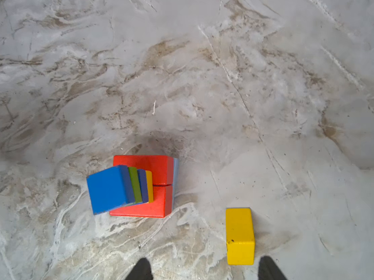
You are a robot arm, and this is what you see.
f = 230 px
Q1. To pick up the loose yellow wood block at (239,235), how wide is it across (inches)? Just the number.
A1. 1.1

